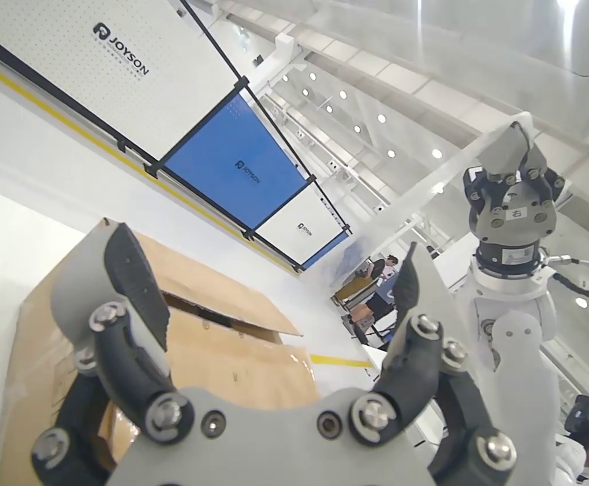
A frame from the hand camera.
Need depth of pixel (x=36, y=417) from the camera.
Answer:
about 19 centimeters
Pixel (x=120, y=207) is how far from pixel (x=238, y=296)?
Answer:
about 170 centimeters
Depth of pixel (x=108, y=51) from the viewer?
Answer:
about 164 centimeters
Of pixel (x=238, y=296) and pixel (x=76, y=171), which lies nearer to the camera?
Answer:
pixel (x=238, y=296)
